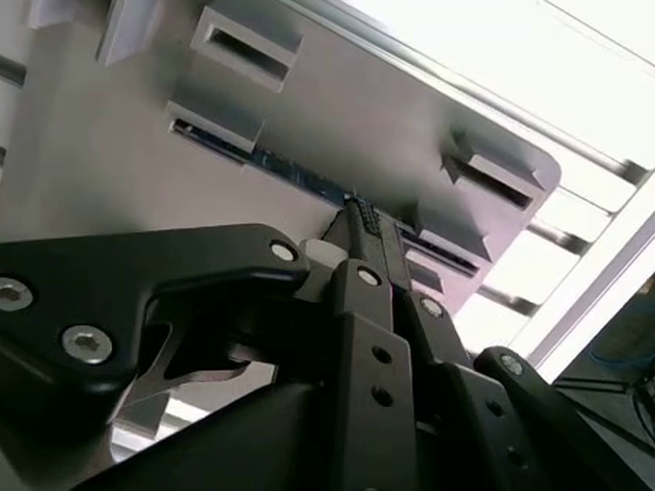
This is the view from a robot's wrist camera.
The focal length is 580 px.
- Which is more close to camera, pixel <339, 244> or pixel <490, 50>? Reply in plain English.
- Pixel <339, 244> is closest.
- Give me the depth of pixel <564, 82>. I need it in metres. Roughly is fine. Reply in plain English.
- Around 0.24 meters.
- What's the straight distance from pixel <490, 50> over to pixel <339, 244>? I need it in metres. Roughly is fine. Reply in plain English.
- Estimated: 0.12 meters.
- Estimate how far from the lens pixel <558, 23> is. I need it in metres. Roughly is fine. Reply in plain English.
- 0.23 meters from the camera.
